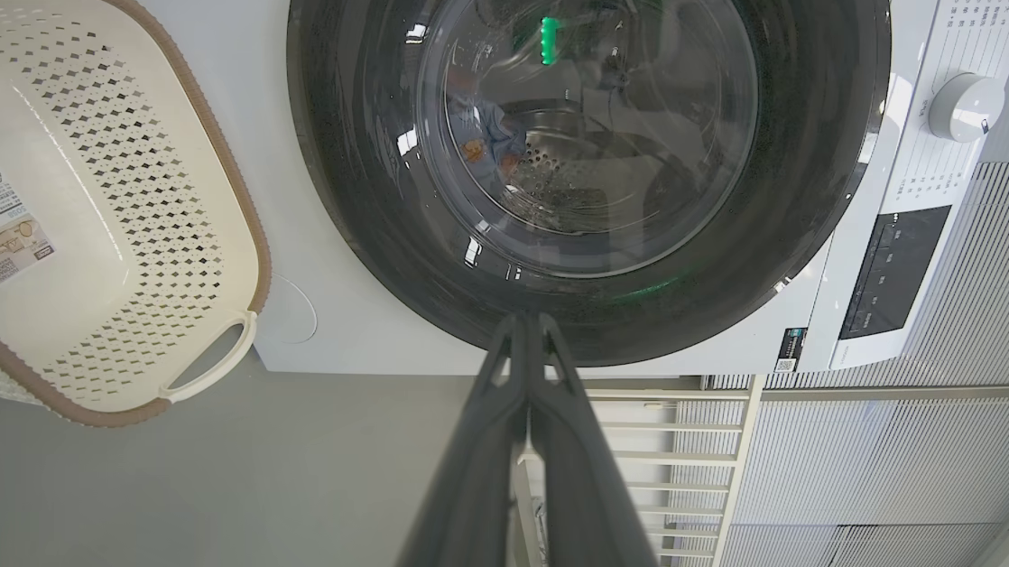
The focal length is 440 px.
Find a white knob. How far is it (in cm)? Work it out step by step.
Location: (971, 95)
Edges: (958, 141), (975, 74)
Size in the image = √((975 - 958)² + (141 - 74)²) = 69 px
Actual size ≈ 4.9 cm
Distance = focal length × actual size / size in the image = 440 × 4.9 / 69 = 31.2 cm
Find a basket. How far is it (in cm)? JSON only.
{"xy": [117, 271], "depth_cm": 41.2}
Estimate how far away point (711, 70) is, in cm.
35.8
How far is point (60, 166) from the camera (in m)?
0.365
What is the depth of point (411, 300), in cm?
43.4
